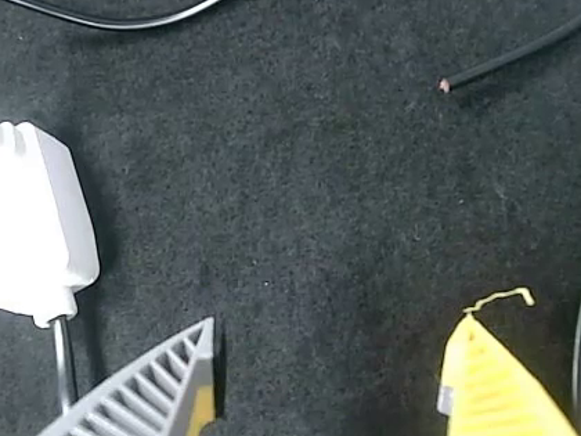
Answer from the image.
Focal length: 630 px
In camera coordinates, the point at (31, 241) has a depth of 162 mm.
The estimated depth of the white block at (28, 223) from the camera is 163 mm.
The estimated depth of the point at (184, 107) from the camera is 181 mm.
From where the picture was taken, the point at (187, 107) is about 181 mm away.
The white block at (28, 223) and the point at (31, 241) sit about 5 mm from each other.
